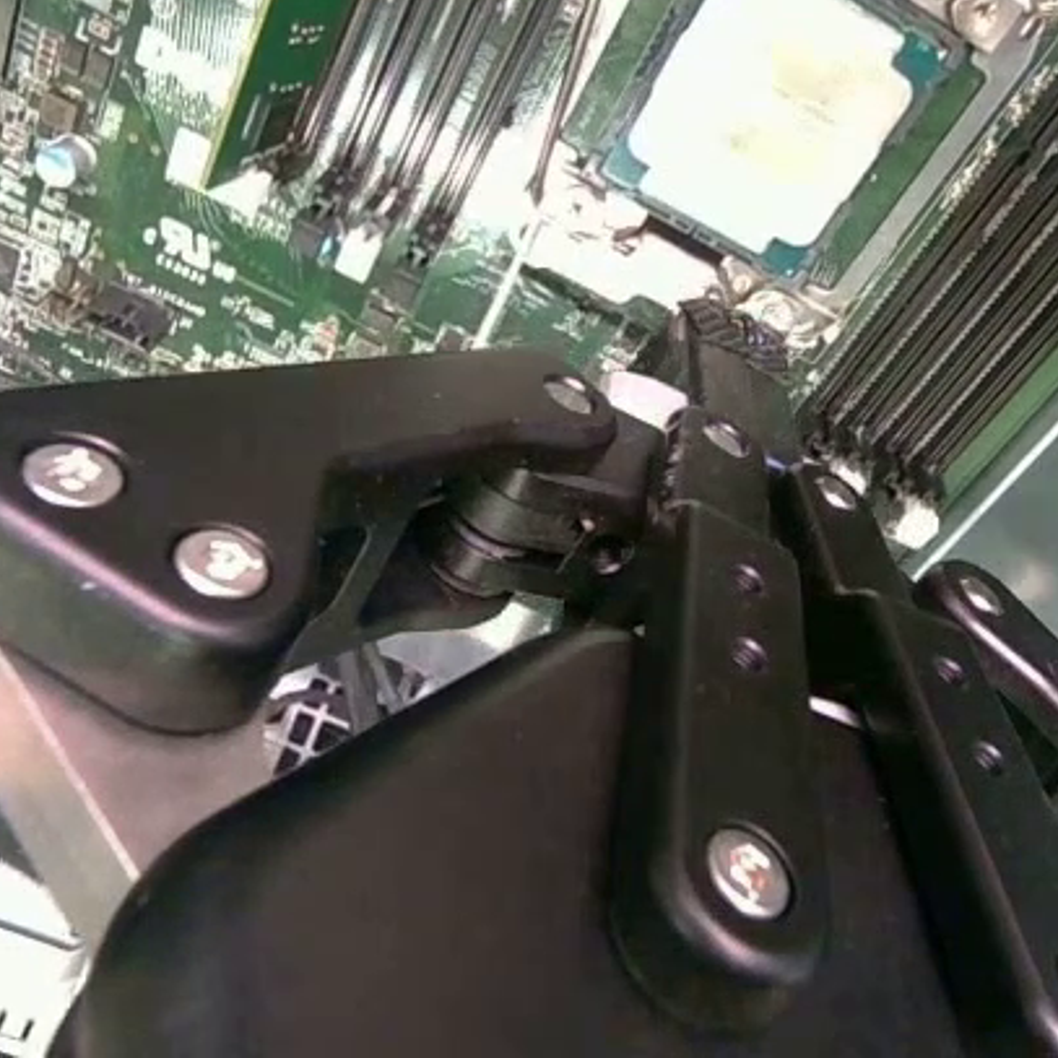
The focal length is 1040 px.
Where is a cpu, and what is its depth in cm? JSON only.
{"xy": [773, 92], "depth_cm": 19.1}
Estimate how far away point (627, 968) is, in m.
0.060
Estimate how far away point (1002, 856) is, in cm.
7.4
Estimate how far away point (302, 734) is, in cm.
28.1
